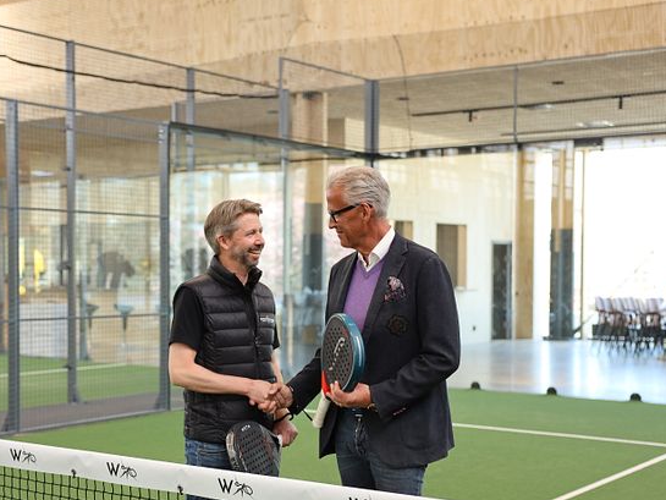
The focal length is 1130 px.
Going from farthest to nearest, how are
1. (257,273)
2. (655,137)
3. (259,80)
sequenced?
(259,80)
(655,137)
(257,273)

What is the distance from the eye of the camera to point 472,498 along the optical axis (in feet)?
26.7

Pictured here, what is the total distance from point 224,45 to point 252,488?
14.4 metres

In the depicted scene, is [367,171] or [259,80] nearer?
[367,171]

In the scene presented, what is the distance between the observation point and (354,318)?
12.5ft

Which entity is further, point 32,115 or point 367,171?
point 32,115

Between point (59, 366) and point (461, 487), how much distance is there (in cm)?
967

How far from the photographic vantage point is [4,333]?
20.8 meters

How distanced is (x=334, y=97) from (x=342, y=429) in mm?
12935

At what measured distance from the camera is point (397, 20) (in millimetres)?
15924

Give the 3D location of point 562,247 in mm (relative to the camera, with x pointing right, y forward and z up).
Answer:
(3156, 15722, 34)

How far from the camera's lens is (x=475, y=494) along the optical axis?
830 centimetres

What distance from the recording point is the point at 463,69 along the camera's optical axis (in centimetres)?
1546

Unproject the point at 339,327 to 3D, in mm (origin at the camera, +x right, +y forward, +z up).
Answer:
(20, 3658, -248)

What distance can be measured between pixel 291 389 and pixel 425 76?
1195 cm

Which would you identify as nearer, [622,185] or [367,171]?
[367,171]

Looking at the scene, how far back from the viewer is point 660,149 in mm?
14737

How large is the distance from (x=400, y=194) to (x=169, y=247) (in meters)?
4.38

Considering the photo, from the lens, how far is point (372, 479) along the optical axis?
12.7 ft

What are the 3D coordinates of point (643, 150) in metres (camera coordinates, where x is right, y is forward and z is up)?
(4.02, 14.85, 1.28)

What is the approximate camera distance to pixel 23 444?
4.04 meters

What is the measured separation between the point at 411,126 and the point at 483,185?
135cm

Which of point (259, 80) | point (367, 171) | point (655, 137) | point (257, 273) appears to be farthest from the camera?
point (259, 80)
